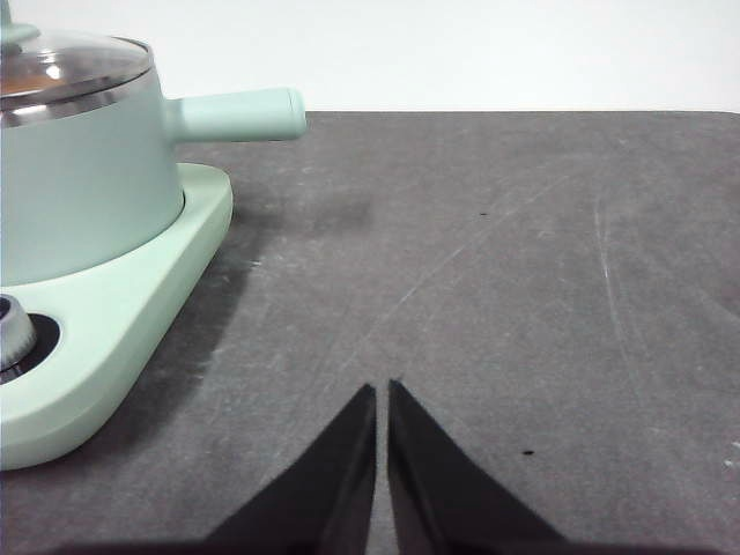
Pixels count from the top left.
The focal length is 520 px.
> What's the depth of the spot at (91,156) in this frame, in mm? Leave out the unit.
260
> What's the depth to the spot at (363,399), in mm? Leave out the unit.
113
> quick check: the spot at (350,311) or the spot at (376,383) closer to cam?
spot at (376,383)
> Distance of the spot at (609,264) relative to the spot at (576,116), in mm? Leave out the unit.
359
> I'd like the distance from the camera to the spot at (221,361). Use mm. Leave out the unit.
299
